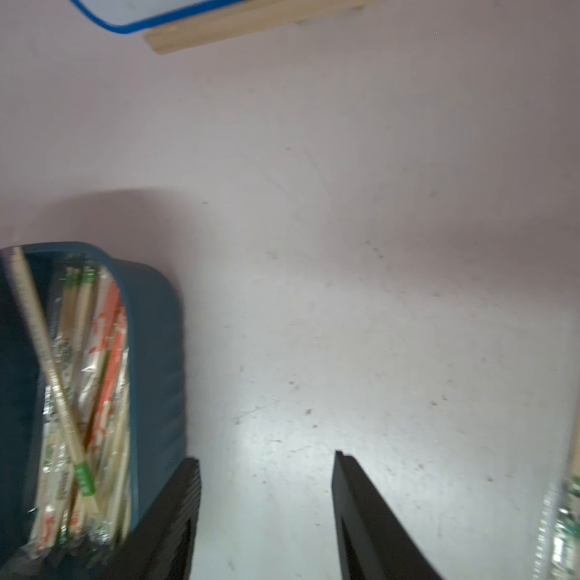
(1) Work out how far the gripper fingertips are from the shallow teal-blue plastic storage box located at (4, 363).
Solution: 28.4 cm
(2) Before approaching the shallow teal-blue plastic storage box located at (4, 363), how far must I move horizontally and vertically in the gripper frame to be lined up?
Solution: 22.5 cm left / 8.4 cm down
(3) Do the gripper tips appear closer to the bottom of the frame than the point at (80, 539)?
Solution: no
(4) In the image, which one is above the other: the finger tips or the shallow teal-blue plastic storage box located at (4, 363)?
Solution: the shallow teal-blue plastic storage box located at (4, 363)
